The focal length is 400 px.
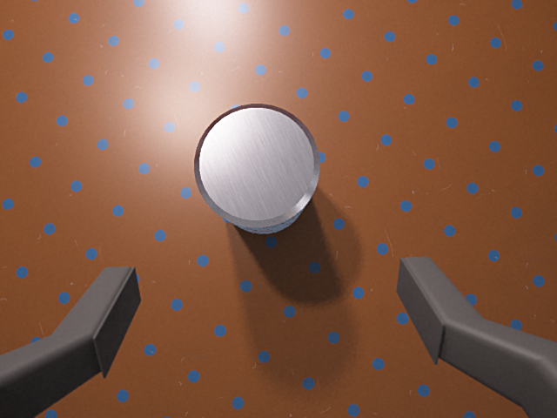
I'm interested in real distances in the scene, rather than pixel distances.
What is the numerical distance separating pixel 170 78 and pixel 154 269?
0.165 metres

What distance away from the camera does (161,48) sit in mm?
350

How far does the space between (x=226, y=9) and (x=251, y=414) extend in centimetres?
34.6

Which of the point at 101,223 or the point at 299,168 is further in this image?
the point at 101,223

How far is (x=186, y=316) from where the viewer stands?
0.328 m

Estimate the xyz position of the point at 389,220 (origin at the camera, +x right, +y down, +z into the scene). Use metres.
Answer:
(0.094, 0.010, 0.336)

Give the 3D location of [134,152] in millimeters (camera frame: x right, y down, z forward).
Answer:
(-124, -48, 341)

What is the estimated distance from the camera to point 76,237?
334mm

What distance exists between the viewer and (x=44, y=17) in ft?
1.157

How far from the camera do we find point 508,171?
1.115ft

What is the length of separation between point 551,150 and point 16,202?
45.9 centimetres

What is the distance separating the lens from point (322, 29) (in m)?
0.352

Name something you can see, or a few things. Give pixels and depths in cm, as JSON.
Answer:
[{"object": "can", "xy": [257, 167], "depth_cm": 22.8}]

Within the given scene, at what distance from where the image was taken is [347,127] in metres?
0.343

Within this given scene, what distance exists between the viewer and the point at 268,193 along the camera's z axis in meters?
0.227

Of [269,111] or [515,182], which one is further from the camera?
[515,182]

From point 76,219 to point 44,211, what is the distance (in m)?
0.028

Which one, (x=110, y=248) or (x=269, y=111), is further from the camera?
(x=110, y=248)
